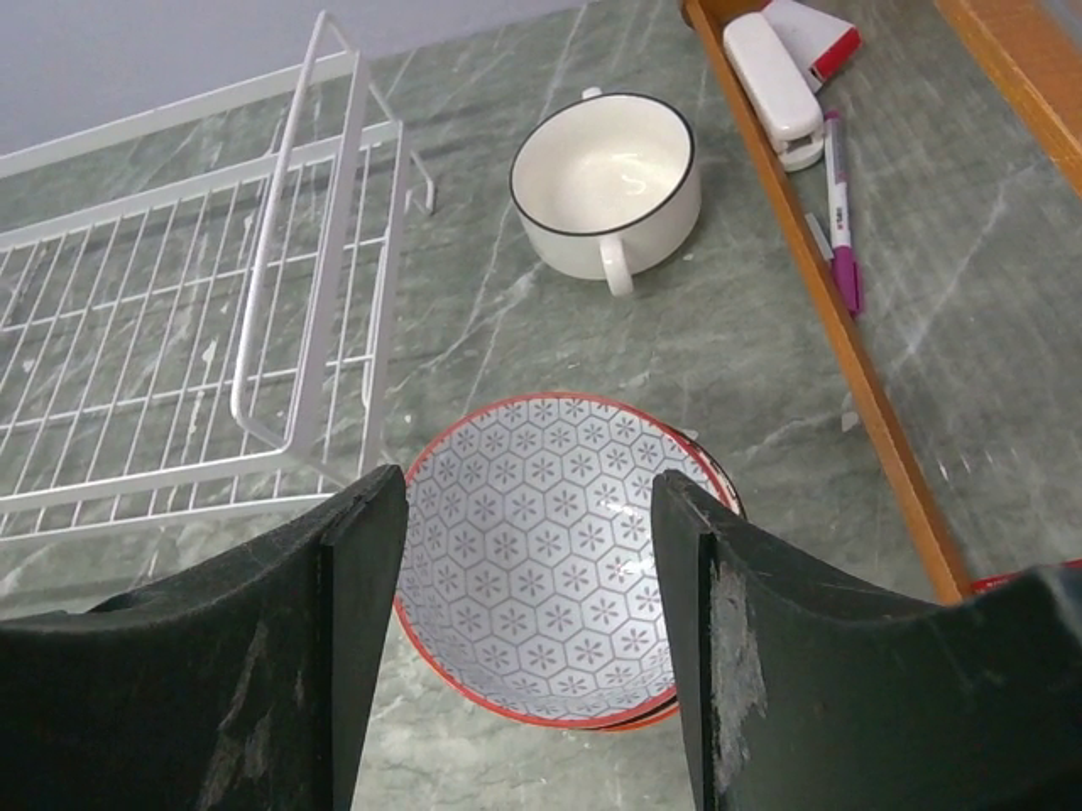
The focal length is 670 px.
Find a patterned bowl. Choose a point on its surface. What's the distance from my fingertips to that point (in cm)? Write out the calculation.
Where the fingertips would meet: pixel (539, 475), depth ≈ 14.9 cm
Patterned bowl: pixel (528, 600), depth ≈ 23.1 cm
Forward = object depth - fingertip depth = 23.1 - 14.9 = 8.2 cm
Right of the fingertips ≈ -0.6 cm
Down from the fingertips ≈ 5.3 cm
Straight-line distance = √(forward² + right² + down²) = √(8.2² + (-0.6)² + 5.3²) = 9.8 cm
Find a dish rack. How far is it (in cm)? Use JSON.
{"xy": [193, 350], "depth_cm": 47.3}
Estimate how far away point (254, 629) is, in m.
0.074
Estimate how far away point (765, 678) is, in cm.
7.1
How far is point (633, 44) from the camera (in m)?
0.492
